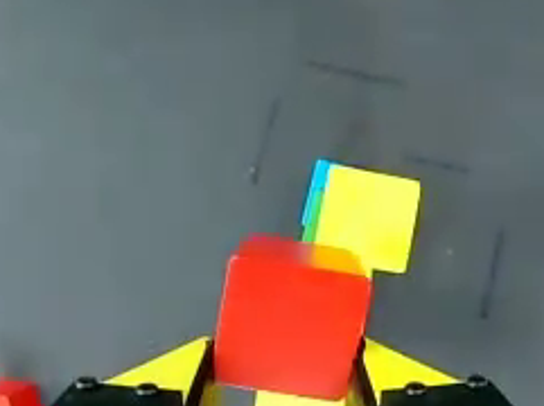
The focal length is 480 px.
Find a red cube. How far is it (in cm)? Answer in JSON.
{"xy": [296, 298], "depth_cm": 9.6}
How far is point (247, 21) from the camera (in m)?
0.25
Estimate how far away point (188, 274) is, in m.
0.24
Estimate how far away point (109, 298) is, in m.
0.25
